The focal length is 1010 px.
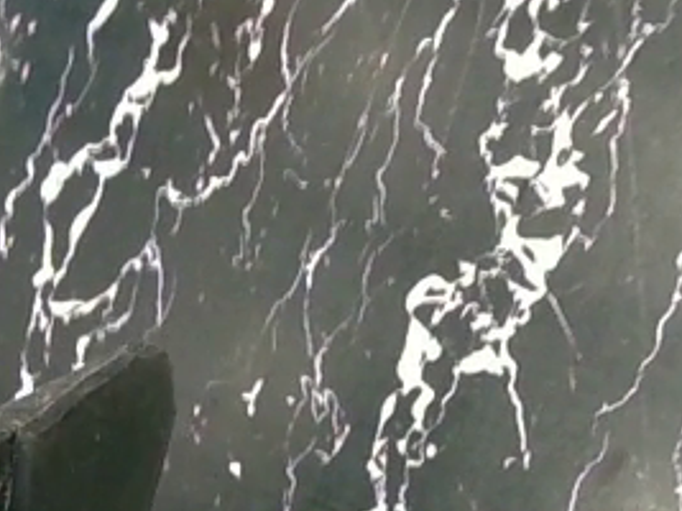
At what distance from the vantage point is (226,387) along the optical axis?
48.2 centimetres

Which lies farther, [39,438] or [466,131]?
[466,131]

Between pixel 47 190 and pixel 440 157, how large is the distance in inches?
8.54

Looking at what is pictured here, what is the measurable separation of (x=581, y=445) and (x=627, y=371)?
3.6 centimetres

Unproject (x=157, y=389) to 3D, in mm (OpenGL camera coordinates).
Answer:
(-25, -19, -148)

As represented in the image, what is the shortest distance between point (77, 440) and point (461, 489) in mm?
325

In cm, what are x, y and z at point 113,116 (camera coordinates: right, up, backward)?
(-11.1, 7.0, -52.5)

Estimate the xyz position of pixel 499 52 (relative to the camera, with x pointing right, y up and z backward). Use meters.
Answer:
(0.069, 0.088, -0.430)

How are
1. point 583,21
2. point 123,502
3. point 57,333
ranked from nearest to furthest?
point 123,502
point 583,21
point 57,333

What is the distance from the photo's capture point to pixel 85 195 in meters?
0.529

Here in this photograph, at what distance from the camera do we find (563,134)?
16.27 inches

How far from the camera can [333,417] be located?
45.4 centimetres

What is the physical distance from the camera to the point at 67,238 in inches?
20.94

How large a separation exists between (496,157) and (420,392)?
10.7cm

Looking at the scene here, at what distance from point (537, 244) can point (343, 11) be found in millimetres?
144

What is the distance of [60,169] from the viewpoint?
1.765 feet

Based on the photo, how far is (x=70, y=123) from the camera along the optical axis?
537 mm

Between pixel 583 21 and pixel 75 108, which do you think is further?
pixel 75 108

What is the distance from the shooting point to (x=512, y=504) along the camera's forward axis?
41.3cm

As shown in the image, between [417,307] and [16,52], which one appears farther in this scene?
[16,52]

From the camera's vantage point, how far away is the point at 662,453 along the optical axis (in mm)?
385

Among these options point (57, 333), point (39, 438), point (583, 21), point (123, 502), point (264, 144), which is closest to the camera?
point (39, 438)

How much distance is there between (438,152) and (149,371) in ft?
1.014
